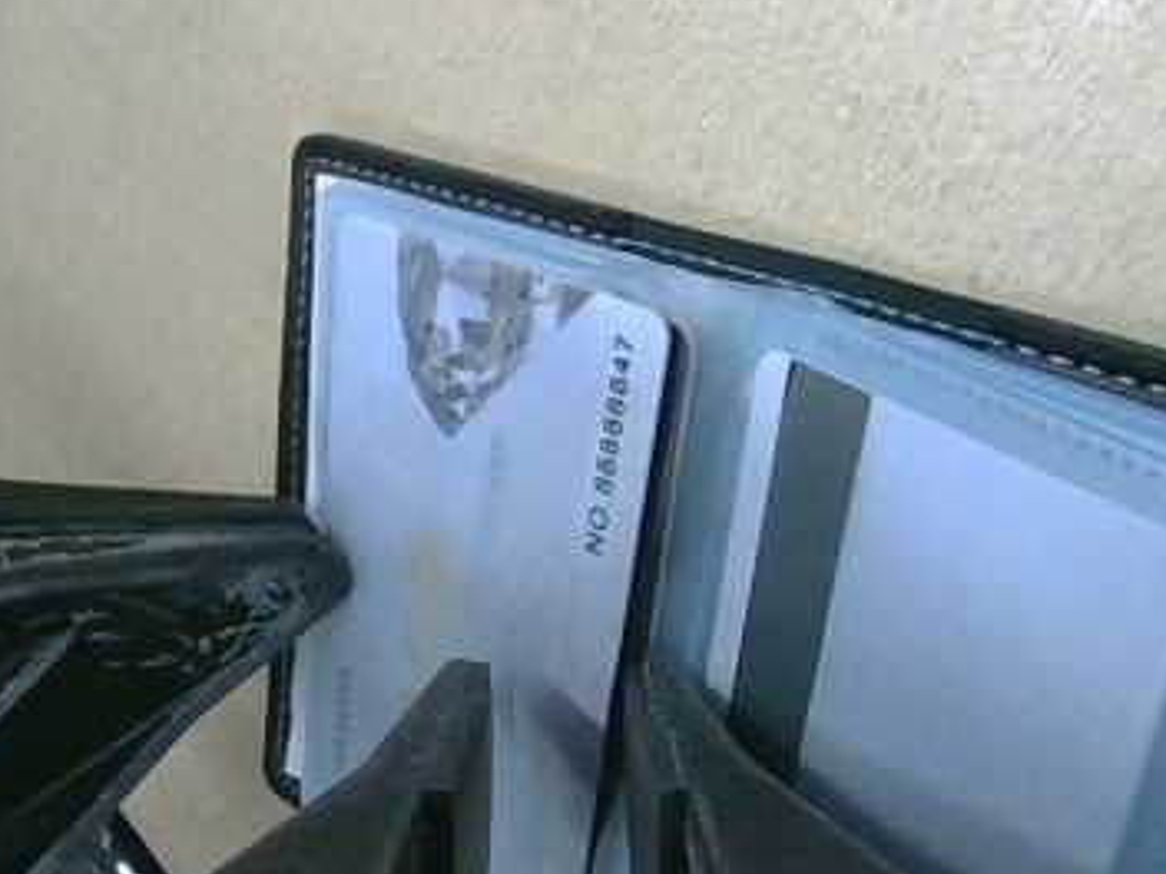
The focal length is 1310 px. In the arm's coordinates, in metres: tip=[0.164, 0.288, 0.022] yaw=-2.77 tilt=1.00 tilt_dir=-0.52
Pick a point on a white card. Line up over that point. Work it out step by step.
White card: at (488, 395)
Spot straight below the gripper: (588, 676)
Offset right in the picture ≈ -0.014 m
Offset up in the picture ≈ 0.032 m
Picture right, in the arm's axes = (cos(yaw), sin(yaw)) = (cos(-2.77), sin(-2.77)) = (-0.932, -0.363)
Picture up, in the arm's axes = (-sin(yaw), cos(yaw)) = (0.363, -0.932)
Move = offset right × picture right + offset up × picture up = -0.014 × (-0.932, -0.363) + 0.032 × (0.363, -0.932) = (0.025, -0.025) m
Goal = tip + move = (0.164, 0.288) + (0.025, -0.025) = (0.189, 0.263) m
Distance to move = √(0.025² + (-0.025)²) = 0.035 m
Lined up before the move (within 0.02 m)? 0.035 ≥ 0.02, so no
